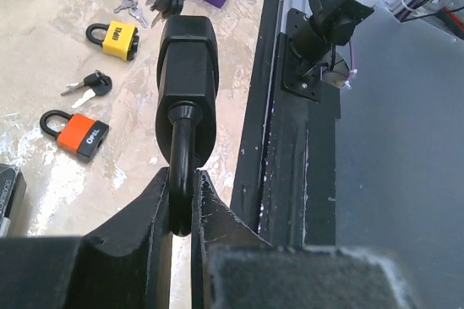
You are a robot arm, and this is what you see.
Q: For a 2 centimetres opening, is the orange padlock narrow enough?
A: No
Q: Of the key @ (132, 2) and the orange padlock, which has the smaller depth?
A: The orange padlock
Q: Can u tell how long the orange padlock is
I need it in centimetres. A rough figure will do. Spell it out.
A: Seven centimetres
